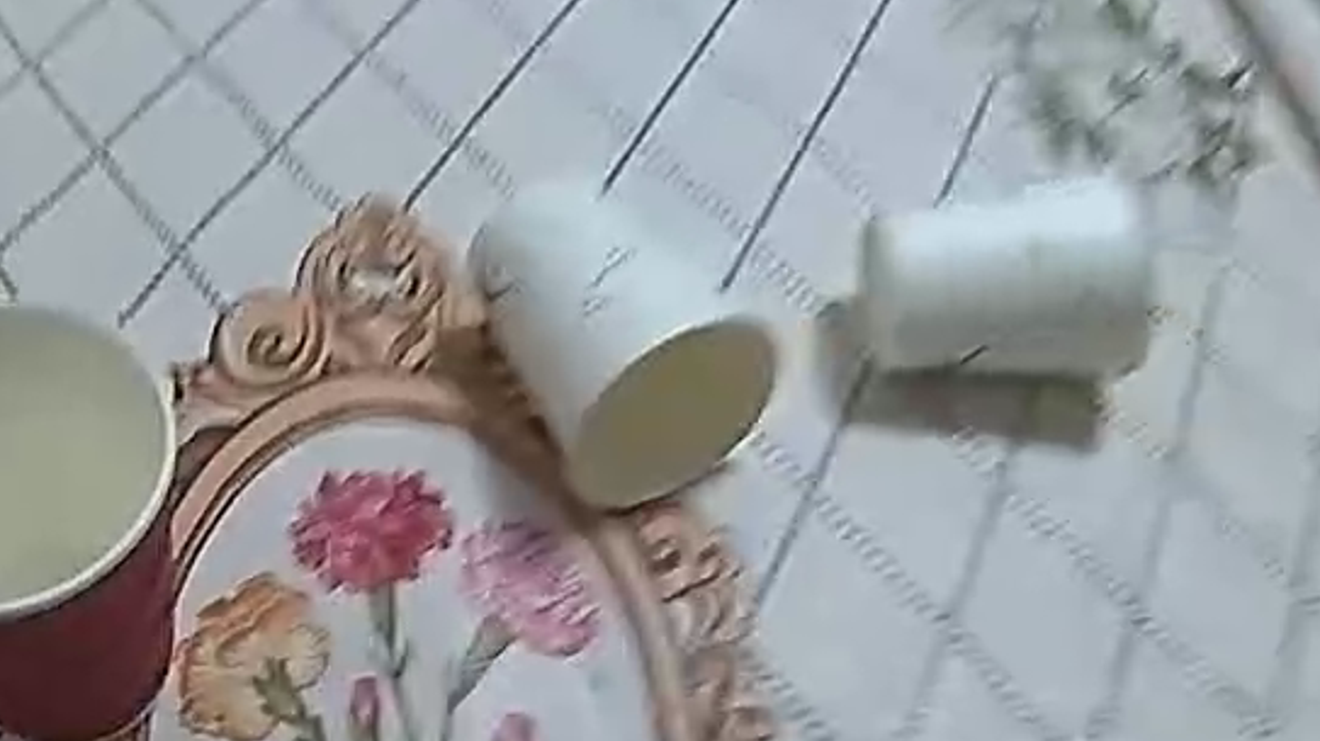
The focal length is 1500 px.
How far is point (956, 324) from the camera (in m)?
0.48
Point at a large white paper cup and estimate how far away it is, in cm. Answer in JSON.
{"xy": [640, 363], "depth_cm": 43.2}
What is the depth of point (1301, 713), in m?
0.44
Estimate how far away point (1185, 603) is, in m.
0.47
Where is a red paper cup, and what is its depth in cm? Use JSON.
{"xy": [6, 460], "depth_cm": 36.5}
